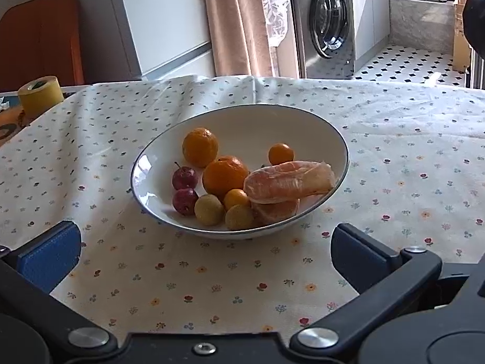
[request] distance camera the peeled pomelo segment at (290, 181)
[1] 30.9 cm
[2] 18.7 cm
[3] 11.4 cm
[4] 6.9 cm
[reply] 1
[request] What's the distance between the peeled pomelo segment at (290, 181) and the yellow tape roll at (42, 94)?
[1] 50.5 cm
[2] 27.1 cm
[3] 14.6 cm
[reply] 1
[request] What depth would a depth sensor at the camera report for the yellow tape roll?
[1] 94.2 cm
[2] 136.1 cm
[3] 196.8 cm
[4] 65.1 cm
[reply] 4
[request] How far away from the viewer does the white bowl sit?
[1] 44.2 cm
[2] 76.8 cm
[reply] 1
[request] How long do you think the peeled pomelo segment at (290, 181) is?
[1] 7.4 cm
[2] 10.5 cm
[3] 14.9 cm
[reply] 1
